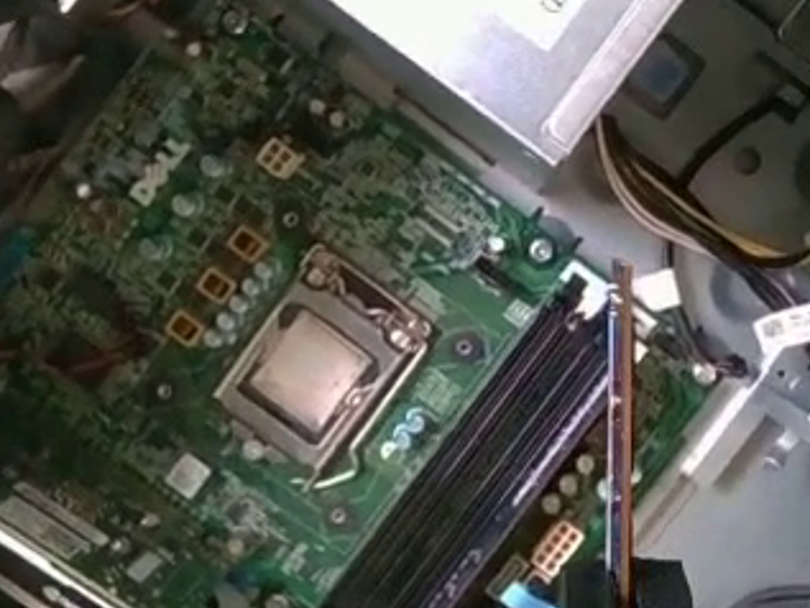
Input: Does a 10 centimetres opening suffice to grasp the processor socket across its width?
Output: yes
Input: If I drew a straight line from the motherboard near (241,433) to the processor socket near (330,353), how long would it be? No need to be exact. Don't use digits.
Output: four centimetres
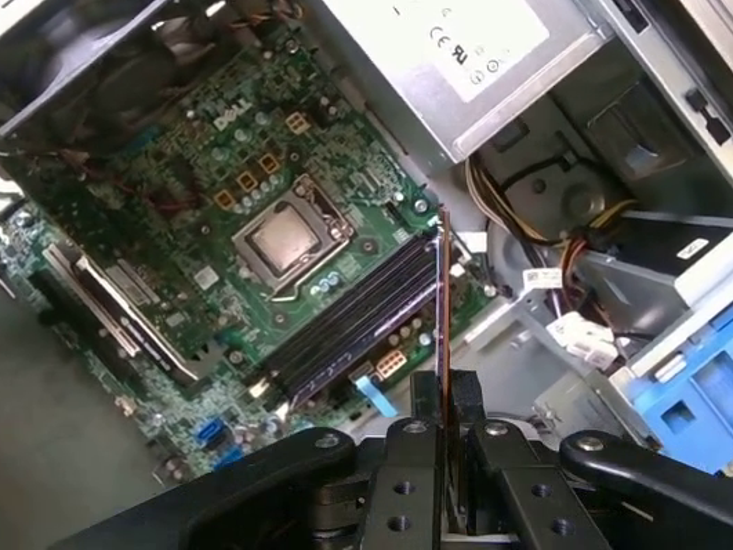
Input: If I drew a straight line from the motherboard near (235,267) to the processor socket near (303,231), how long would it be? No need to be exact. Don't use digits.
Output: five centimetres
